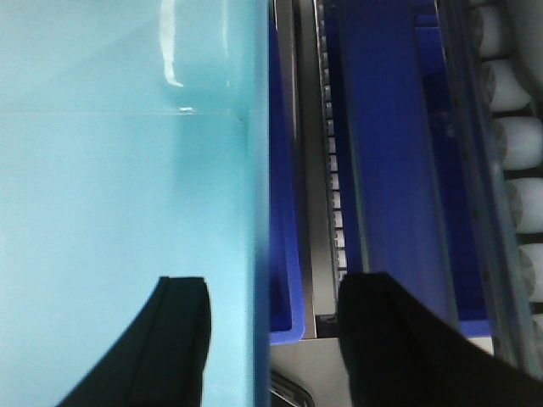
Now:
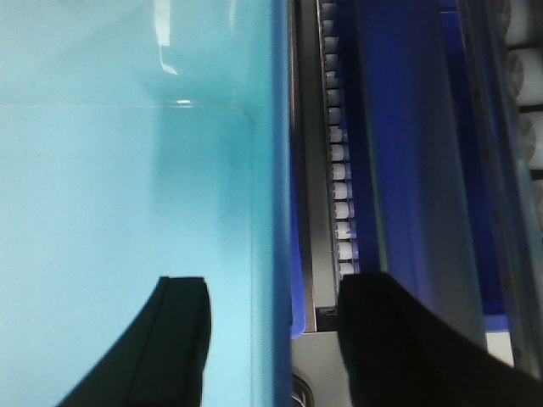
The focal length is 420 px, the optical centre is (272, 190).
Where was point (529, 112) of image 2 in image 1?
[501, 117]
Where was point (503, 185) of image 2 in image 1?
[480, 185]
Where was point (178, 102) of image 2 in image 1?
[179, 110]
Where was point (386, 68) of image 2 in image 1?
[366, 77]
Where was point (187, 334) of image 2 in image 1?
on the gripper
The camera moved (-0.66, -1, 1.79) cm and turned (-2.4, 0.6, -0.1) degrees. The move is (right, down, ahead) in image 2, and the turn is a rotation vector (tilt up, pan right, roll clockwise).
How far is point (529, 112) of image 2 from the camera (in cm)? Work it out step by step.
In image 1: (501, 117)
Lens distortion: small
Without the rotation = (501, 117) rotated by (2.4, -0.6, 0.1) degrees = (497, 100)
Disparity in x = 497 - 529 = -32 px
Pixels from centre = 497 - 272 = 225 px
Depth = (focal length * move right - pixels from centre * move ahead) / disparity = (420 * (-0.66) - 225 * 1.79) / (-32) = (-277.2 - 402.75) / (-32) = -679.95 / (-32) = 21.2 cm
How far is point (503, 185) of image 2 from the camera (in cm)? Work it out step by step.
In image 1: (480, 185)
Lens distortion: small
Without the rotation = (480, 185) rotated by (2.4, -0.6, 0.1) degrees = (475, 168)
Disparity in x = 475 - 503 = -28 px
Pixels from centre = 475 - 272 = 203 px
Depth = (focal length * move right - pixels from centre * move ahead) / disparity = (420 * (-0.66) - 203 * 1.79) / (-28) = (-277.2 - 363.37) / (-28) = -640.57 / (-28) = 22.9 cm
